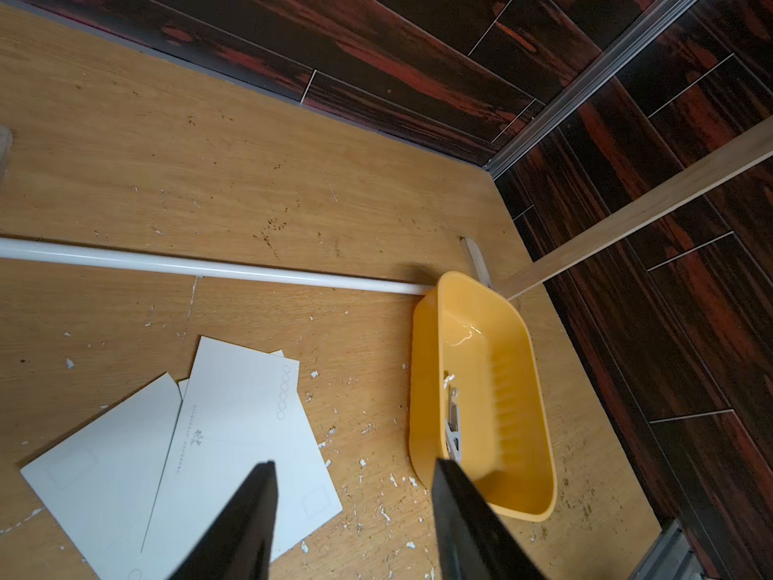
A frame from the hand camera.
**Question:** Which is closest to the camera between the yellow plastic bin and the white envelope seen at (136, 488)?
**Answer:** the white envelope

